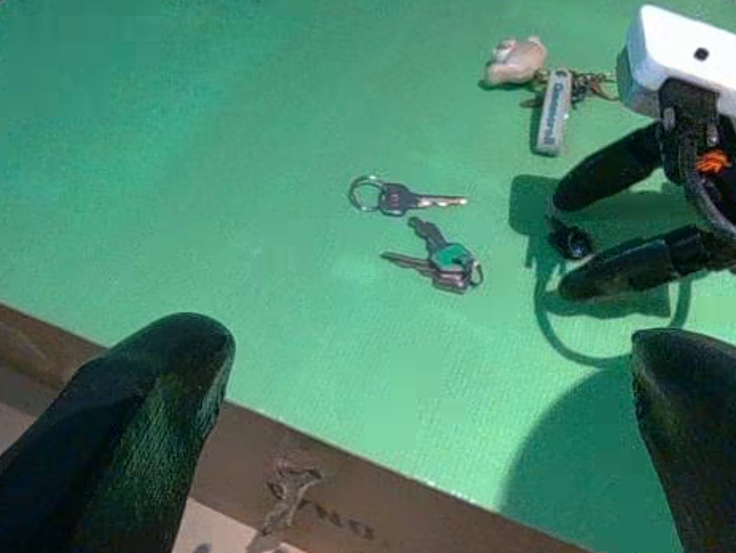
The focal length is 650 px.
* **estimated 3D distance, the ringed key @ (397, 200) to the surface at (187, 340):** 11.8 in.
* **distance from camera to the surface at (501, 110):** 17.0 in.
* **the surface at (176, 485) ↔ the surface at (75, 402) distance:** 0.8 in.
